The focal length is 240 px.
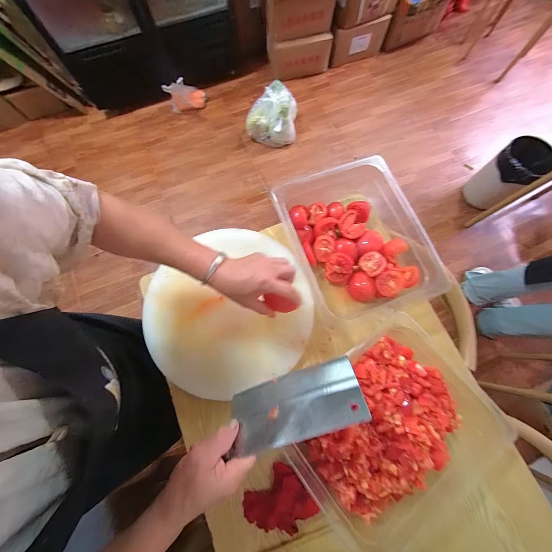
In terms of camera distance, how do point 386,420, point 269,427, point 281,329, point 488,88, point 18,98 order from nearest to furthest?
point 269,427 → point 386,420 → point 281,329 → point 18,98 → point 488,88

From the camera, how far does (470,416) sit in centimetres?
45.2

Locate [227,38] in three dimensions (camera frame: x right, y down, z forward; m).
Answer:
(-0.273, -1.342, 1.338)

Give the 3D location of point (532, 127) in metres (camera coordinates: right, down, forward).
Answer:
(1.682, -0.975, 1.550)

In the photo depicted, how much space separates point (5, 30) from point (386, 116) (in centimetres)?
209.2

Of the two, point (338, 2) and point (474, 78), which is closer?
point (338, 2)

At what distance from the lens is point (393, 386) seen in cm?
43.6

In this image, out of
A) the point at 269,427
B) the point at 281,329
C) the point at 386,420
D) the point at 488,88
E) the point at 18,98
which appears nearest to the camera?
the point at 269,427

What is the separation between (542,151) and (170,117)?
1974 millimetres

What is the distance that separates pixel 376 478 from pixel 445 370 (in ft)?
0.710

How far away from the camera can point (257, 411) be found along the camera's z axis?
1.121ft

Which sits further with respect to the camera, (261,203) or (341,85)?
(341,85)

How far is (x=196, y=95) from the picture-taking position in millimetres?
1520

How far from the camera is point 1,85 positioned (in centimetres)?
127.9

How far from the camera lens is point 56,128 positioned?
4.643ft

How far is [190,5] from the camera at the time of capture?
1.239m

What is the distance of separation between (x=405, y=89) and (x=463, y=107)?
42.0 cm

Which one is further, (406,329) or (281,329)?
(281,329)

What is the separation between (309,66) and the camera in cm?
161.4

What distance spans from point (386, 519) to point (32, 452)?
51.3cm

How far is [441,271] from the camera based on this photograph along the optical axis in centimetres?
45.3

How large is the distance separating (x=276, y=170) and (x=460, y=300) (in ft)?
4.187

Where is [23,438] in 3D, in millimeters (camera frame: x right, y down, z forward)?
(-195, 126, 183)
